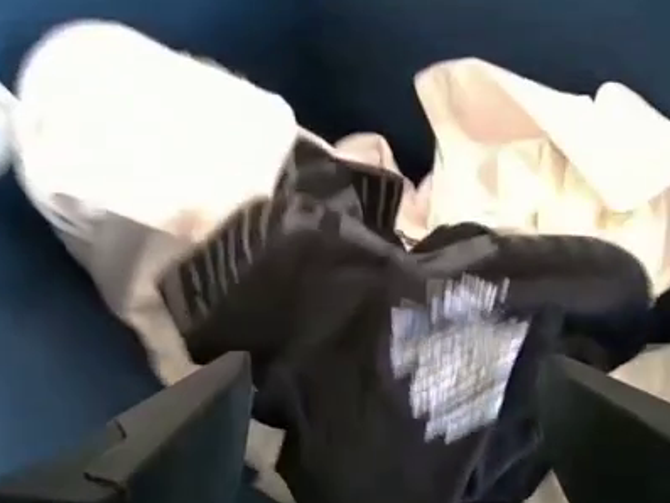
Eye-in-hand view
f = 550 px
Q1. Need to know: does aligning with the white garments at x=147, y=124 require a leftward move of the jaws?
A) No B) Yes
A1. B

Q2. How far does the hand have to reach forward to get level with the white garments at x=147, y=124?
A) 12 centimetres B) 9 centimetres
A2. A

